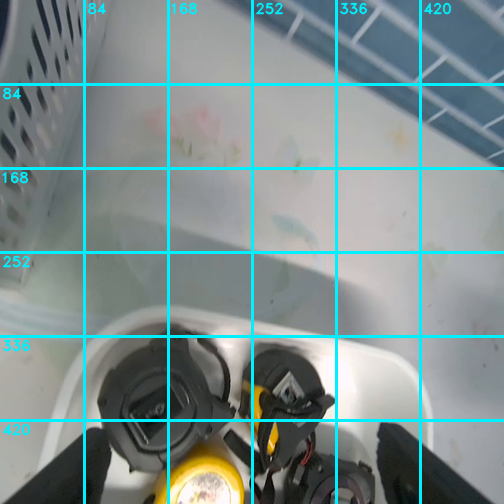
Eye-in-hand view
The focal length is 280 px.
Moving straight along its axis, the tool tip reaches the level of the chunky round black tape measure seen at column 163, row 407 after 2.1 inches.
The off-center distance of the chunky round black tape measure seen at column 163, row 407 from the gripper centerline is 1.8 inches left.
